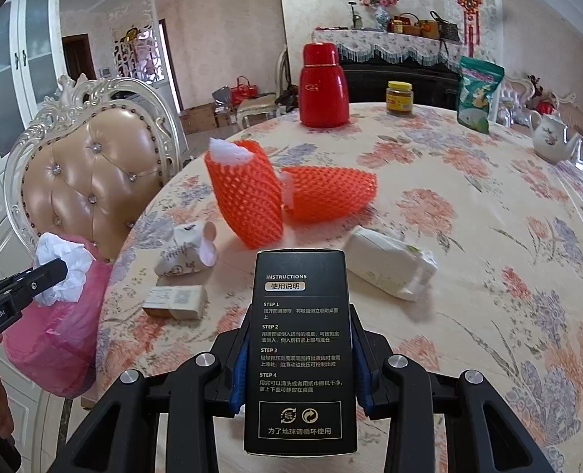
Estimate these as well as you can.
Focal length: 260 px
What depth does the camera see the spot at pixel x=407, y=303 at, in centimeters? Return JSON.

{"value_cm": 22.3}

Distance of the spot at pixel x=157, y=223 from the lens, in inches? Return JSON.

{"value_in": 15.1}

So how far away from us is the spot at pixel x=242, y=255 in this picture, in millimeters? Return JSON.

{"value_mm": 301}

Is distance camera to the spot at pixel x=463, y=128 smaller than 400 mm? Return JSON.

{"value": false}

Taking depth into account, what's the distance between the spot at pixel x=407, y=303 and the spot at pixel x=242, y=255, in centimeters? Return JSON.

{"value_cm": 19.0}

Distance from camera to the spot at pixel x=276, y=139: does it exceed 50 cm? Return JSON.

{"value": true}

